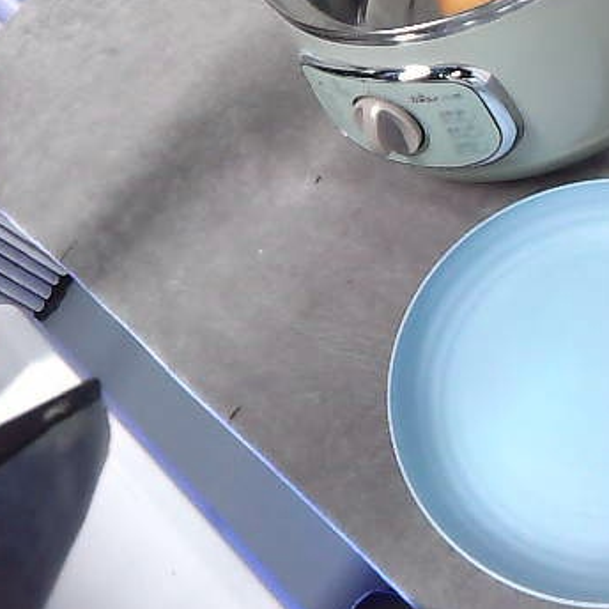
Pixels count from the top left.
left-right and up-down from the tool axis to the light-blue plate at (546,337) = 8 cm to the right / 11 cm down
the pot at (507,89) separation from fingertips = 26 cm
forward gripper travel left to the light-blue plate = 24 cm
